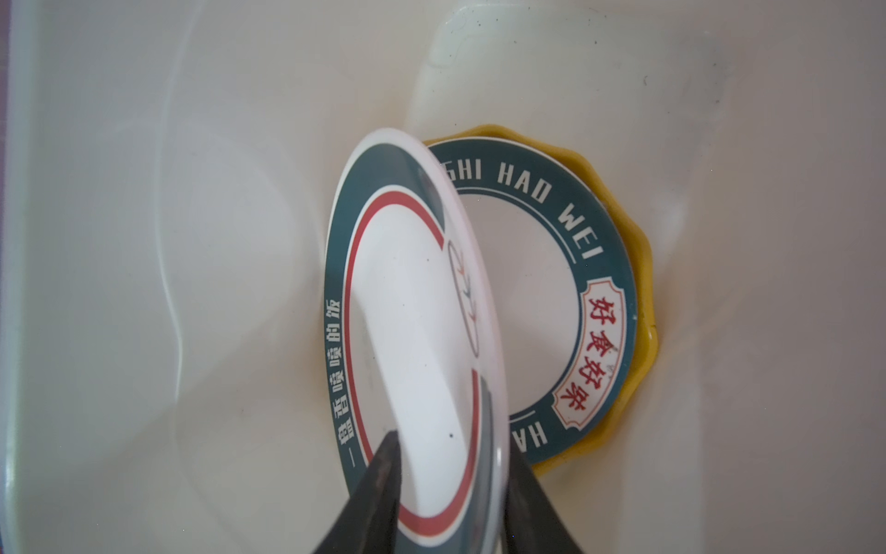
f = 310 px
How far does the hand have to reach forward to get level with the lettered plate at <552, 287>?
86 mm
Robot: what's my move to the yellow plate at <643, 297> in my own frame, on all axes?
right 99 mm, then up 7 mm, then forward 69 mm
can u tell if the lettered plate at <552, 287> is left or right of gripper
right
